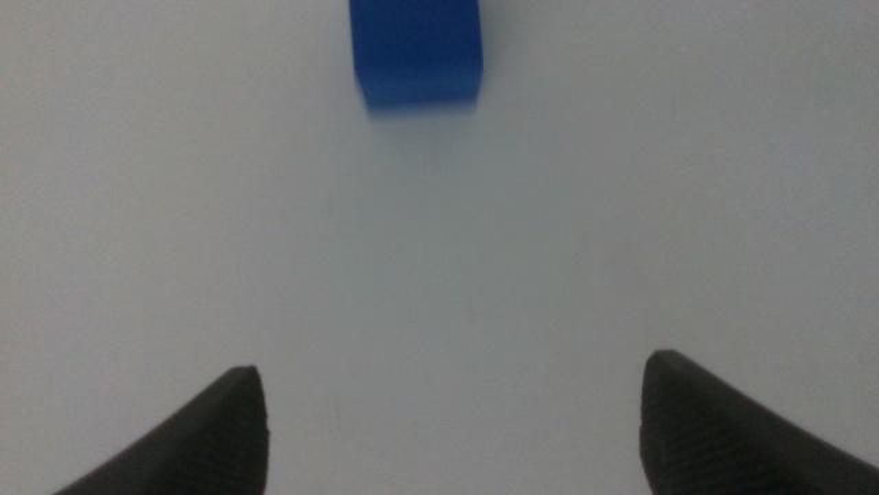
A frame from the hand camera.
Is the blue cube leftwards compared to the claw? Yes or no?
yes

What's the approach-axis offset to the blue cube from the fingertips? Use centimeters. Use a full sentence.
The fingertips would come level with the blue cube after a forward move of 15.8 centimetres.

